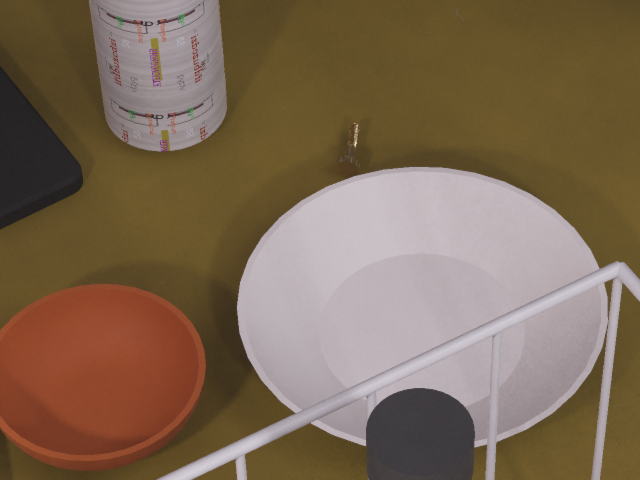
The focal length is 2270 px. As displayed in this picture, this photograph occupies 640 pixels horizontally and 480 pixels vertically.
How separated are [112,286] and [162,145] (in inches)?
4.33

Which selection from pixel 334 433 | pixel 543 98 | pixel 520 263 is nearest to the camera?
pixel 334 433

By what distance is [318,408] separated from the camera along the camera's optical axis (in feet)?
2.39

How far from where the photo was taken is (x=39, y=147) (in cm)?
109.8

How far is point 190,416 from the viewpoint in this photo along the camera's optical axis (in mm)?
973

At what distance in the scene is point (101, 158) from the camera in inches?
43.65

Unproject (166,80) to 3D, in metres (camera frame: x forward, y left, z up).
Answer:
(1.067, 0.072, 0.075)

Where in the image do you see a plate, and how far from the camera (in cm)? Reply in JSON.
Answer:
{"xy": [417, 291], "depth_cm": 104.3}

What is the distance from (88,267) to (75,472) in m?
0.12

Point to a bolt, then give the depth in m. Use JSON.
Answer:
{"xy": [348, 161], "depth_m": 1.087}

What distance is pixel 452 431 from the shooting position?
2.045 ft

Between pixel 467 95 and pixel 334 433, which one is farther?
pixel 467 95

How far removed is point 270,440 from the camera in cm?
72.4

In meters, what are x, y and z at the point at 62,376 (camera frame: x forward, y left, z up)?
(1.016, 0.115, -0.061)

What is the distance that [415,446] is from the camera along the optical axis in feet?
2.04

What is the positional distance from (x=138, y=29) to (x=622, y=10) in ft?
0.89

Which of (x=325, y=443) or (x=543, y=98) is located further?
(x=543, y=98)

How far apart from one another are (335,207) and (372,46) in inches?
5.15

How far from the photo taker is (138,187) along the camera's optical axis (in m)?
1.09
